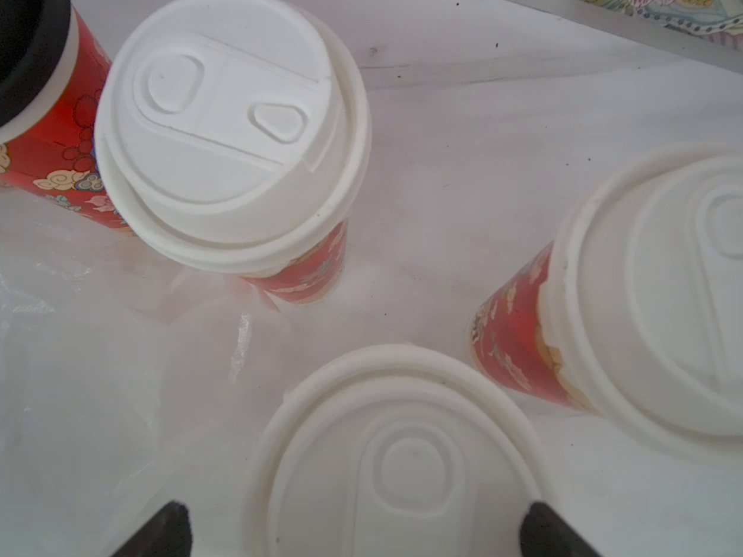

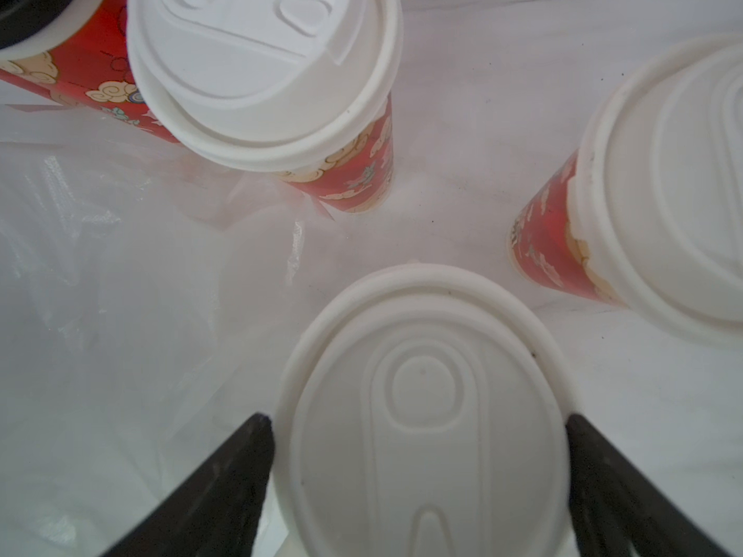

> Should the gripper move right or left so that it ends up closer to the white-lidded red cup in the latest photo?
Right
